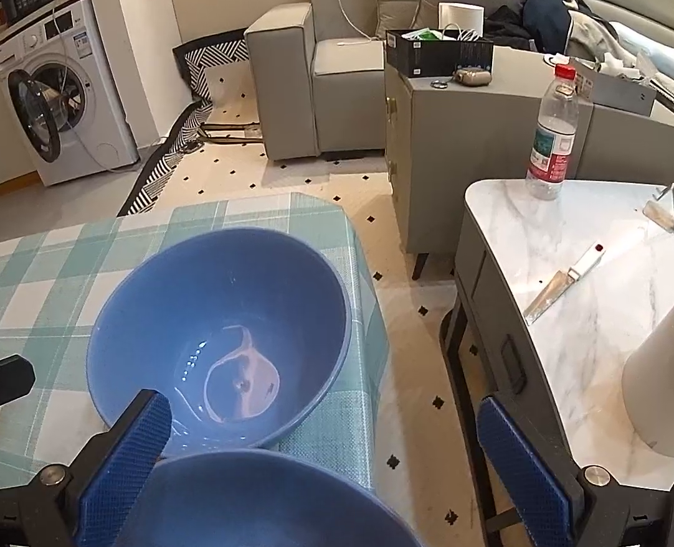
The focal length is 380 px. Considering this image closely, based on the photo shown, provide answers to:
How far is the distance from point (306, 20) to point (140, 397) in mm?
1279

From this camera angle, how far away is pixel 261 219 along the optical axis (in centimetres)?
41.0

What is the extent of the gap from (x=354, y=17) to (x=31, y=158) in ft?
5.534

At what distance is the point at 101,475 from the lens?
6.4 cm

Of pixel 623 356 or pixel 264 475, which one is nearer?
pixel 264 475

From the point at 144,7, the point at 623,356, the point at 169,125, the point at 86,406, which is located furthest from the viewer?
the point at 169,125

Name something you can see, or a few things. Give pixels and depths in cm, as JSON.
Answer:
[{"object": "marble side table", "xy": [586, 258], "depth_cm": 44.2}, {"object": "knife", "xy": [561, 283], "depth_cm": 42.4}, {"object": "washing machine", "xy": [63, 102], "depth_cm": 117.4}, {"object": "grey cabinet", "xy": [455, 140], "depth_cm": 61.6}, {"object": "plastic bottle", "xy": [552, 140], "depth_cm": 48.1}]

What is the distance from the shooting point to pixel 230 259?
270mm

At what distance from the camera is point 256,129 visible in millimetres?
1593

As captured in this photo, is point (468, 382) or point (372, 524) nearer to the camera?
point (372, 524)

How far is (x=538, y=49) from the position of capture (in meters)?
1.011

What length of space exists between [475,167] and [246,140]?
1157mm

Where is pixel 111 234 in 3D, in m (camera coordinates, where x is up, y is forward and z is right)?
(0.053, 0.423, -0.286)

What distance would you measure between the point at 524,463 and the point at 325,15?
181.3cm

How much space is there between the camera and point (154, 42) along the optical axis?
1323 millimetres

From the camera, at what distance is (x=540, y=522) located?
2.52 inches

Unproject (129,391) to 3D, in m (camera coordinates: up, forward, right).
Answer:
(-0.074, 0.206, -0.130)

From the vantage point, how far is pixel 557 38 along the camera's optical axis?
3.113 feet
